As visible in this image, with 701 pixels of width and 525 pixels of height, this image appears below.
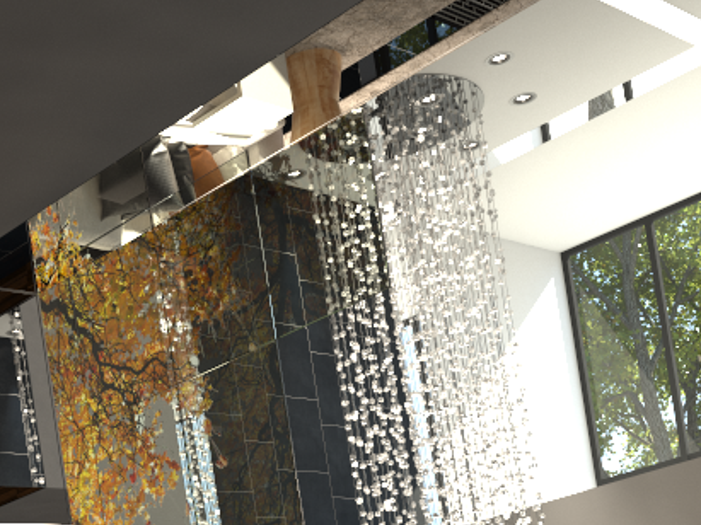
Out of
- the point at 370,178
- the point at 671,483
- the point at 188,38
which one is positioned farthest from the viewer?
the point at 671,483

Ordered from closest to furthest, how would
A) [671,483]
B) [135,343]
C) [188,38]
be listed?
1. [188,38]
2. [135,343]
3. [671,483]

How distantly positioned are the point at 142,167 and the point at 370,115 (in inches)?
310

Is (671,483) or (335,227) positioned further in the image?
(671,483)

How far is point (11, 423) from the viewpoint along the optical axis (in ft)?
12.0

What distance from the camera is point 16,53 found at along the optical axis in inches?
109

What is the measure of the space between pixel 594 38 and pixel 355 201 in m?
6.57

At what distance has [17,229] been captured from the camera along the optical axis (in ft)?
11.4

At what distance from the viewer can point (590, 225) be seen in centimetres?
1415

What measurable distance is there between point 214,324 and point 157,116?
1732 millimetres

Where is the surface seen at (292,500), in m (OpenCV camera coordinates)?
(-0.16, 0.68, 4.44)

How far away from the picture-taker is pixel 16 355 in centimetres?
375

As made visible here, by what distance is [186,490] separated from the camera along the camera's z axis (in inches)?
187

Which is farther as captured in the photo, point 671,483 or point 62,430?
point 671,483

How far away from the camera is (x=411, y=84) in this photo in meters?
10.8

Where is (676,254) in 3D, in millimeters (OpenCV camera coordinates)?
(2836, -9, 13933)

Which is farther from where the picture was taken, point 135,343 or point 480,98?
point 480,98

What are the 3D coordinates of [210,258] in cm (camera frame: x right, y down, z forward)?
(-43, -2, 481)

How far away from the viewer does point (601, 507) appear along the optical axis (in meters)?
11.3

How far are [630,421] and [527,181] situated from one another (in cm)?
254

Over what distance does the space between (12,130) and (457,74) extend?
7.95 meters

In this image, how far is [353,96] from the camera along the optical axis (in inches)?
125

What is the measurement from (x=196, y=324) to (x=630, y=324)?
9.78 m
